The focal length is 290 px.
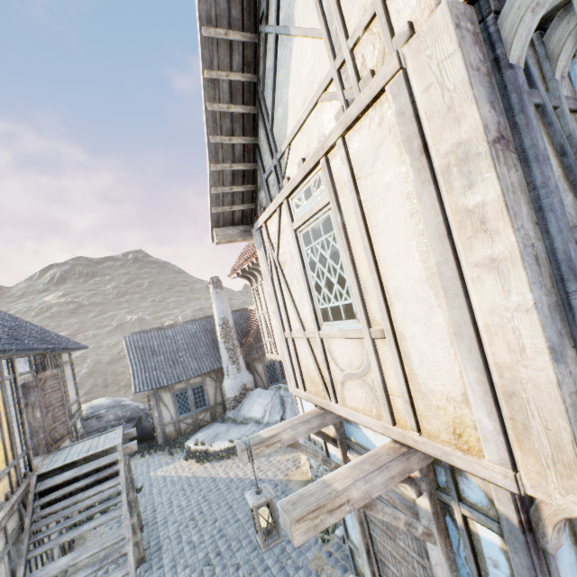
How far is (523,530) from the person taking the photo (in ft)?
6.67

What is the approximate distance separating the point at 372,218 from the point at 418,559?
11.7ft

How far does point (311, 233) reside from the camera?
11.5 feet

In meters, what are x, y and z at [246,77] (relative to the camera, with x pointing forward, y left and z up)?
(4.32, 0.63, 3.15)

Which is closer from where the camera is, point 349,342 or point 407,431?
point 407,431

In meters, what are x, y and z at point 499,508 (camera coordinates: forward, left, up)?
(2.15, -1.57, -1.64)

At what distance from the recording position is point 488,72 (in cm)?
173

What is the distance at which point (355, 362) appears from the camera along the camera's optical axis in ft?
10.4

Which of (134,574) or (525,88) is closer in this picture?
(525,88)

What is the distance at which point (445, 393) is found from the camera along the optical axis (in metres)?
2.19

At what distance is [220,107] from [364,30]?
2589 mm

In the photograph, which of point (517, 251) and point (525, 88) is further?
point (525, 88)

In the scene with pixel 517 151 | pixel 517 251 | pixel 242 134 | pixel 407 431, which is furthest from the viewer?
pixel 242 134

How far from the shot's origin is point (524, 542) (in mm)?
2025

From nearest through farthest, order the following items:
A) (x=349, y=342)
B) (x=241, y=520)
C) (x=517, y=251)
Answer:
(x=517, y=251)
(x=349, y=342)
(x=241, y=520)

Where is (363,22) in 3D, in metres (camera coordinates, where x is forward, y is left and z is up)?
(2.45, -0.64, 2.26)

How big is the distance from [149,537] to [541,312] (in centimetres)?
1103

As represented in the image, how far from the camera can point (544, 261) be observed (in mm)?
1658

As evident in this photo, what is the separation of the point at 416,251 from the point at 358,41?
1.99 metres

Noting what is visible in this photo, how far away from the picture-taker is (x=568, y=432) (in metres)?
1.54

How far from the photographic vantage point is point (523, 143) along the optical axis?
168cm

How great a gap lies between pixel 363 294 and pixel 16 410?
27.8ft

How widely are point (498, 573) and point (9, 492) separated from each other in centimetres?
801
